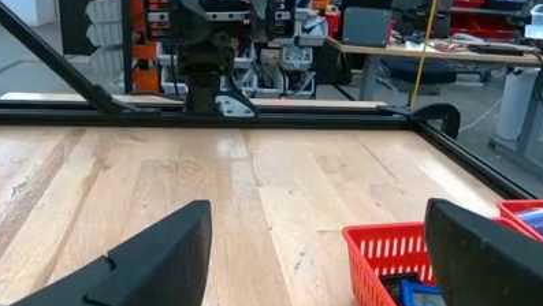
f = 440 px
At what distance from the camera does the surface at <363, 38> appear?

225.0 cm.

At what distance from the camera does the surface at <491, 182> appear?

57.9 cm.

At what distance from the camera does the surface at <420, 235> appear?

36.0 cm.

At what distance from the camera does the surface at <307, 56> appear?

230.3 cm.

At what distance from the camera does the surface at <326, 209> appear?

49.5 cm.

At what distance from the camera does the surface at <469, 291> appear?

8.6 cm.

